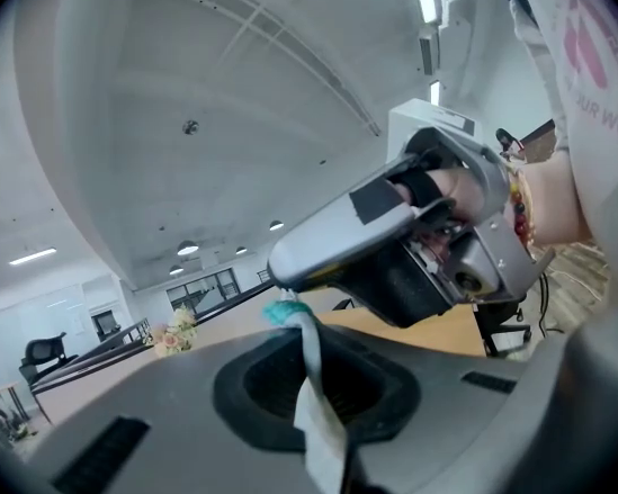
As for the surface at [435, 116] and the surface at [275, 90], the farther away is the surface at [275, 90].
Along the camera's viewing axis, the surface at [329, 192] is 511 centimetres out.
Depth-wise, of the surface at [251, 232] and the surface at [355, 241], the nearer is the surface at [355, 241].
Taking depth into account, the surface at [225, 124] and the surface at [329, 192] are 353 centimetres apart.
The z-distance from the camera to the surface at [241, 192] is 420 centimetres.
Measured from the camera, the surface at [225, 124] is 222 centimetres away.
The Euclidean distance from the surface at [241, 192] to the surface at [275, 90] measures 272 centimetres.
